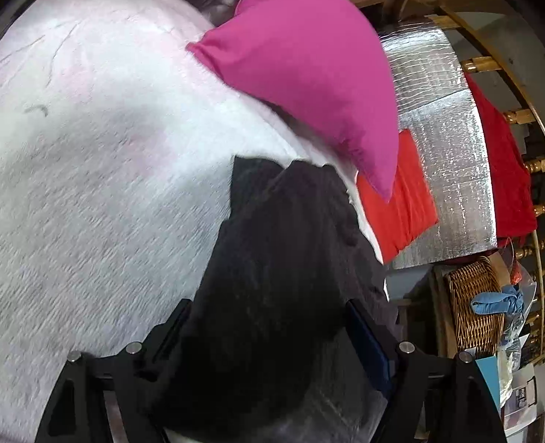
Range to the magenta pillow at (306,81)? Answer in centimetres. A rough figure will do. 21 centimetres.
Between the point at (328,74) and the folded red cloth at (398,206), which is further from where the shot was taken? The folded red cloth at (398,206).
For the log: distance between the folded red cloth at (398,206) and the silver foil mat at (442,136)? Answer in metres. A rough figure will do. 0.36 metres.
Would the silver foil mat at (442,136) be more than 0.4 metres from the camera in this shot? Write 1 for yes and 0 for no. 1
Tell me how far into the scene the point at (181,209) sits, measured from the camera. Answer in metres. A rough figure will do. 0.11 metres.
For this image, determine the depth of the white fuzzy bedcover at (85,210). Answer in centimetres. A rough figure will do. 7 centimetres.
